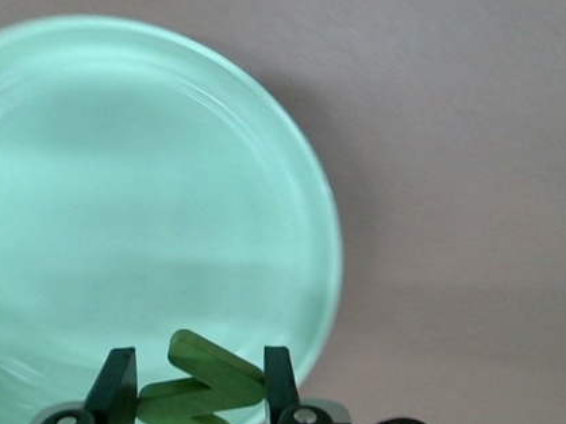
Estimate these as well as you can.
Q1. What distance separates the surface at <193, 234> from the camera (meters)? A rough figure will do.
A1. 0.23 meters.

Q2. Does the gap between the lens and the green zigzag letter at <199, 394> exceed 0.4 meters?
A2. No.

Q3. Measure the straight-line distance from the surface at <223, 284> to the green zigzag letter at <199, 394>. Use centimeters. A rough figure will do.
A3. 9 centimeters.

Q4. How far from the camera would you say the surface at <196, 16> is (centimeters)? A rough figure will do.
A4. 21 centimeters.

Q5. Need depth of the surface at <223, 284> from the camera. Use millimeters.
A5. 238 millimeters.

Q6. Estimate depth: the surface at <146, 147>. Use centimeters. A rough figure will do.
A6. 22 centimeters.

